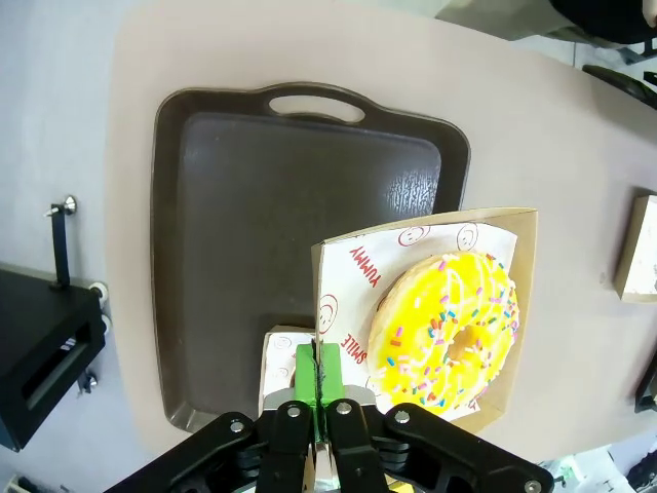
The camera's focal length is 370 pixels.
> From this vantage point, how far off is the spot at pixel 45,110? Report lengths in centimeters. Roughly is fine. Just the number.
104
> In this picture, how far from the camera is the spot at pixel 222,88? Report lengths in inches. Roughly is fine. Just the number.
12
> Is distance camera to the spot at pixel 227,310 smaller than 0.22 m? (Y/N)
N
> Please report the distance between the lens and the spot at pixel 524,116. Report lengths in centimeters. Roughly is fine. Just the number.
33
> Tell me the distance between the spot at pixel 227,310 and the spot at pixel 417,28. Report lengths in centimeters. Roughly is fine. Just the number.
34
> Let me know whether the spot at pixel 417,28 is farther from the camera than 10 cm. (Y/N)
Y
